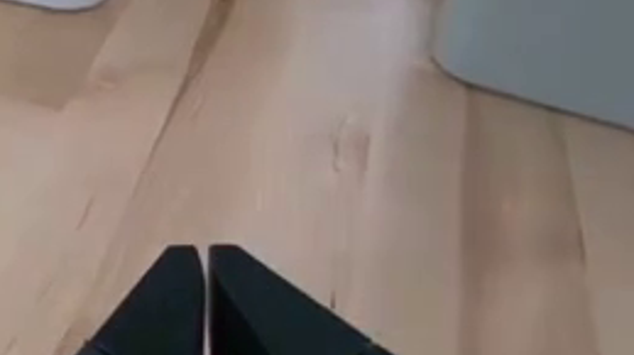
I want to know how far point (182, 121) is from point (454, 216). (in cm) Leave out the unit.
12.6
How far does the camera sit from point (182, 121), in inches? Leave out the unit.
14.3
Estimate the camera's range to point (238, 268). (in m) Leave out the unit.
0.098
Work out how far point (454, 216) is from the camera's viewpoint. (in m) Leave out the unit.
0.360
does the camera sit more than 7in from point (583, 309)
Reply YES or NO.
YES
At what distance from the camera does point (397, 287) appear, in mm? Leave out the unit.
323
